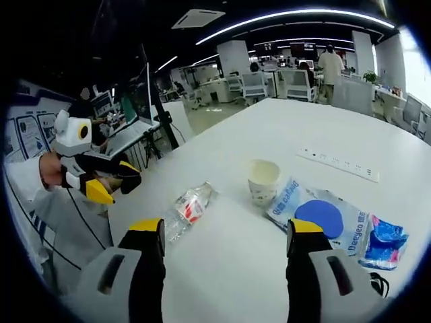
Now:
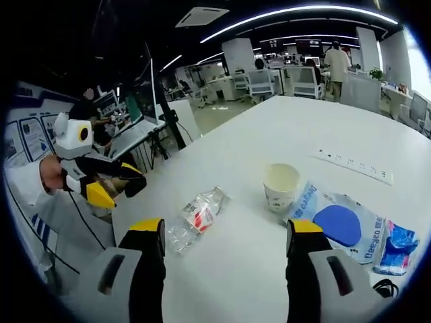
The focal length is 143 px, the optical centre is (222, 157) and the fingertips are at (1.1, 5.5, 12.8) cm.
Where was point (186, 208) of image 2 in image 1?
[178, 200]
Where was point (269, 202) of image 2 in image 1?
[254, 196]
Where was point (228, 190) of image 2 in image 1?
[217, 186]
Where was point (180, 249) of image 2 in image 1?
[172, 239]
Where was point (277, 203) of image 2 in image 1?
[260, 196]
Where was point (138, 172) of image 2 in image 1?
[135, 170]
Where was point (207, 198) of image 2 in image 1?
[197, 192]
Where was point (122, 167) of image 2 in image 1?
[120, 165]
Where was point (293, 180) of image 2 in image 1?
[274, 175]
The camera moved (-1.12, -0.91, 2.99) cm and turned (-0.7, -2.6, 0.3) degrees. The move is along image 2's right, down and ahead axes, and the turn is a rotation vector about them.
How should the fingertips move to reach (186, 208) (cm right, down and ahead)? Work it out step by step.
Match in image 1: (178, 200)
Lens distortion: small
Without the rotation = (178, 200) rotated by (0.7, 2.6, -0.3) degrees = (185, 198)
Parallax in y = 198 - 208 = -10 px
Pixels from centre = 198 - 157 = 41 px
Depth = (focal length × move down - pixels from centre × move ahead) / parallax = (143 × (-0.91) - 41 × 2.99) / (-10) = (-130.13 - 122.59) / (-10) = -252.72 / (-10) = 25.3 cm
Right of the camera ≈ -6.9 cm
Down from the camera ≈ 9.8 cm
From the fingertips = (right, down, depth) - fingertips = (-6.9, 9.8, 25.3) - (1.1, 5.5, 12.8) = (-8.0, 4.3, 12.5) cm
Between the fingers? no
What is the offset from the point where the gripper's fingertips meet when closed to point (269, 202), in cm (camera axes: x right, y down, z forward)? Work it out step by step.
Match in image 1: (254, 196)
Lens distortion: small
Without the rotation = (254, 196) rotated by (0.7, 2.6, -0.3) degrees = (261, 194)
Parallax in x = 261 - 269 = -8 px, too small to triangulate
Estimated depth ≈ 24.8 cm
Right of the camera ≈ 8.8 cm
Down from the camera ≈ 8.6 cm
From the fingertips = (right, down, depth) - fingertips = (8.8, 8.6, 24.8) - (1.1, 5.5, 12.8) = (7.7, 3.1, 12.0) cm
Between the fingers? no
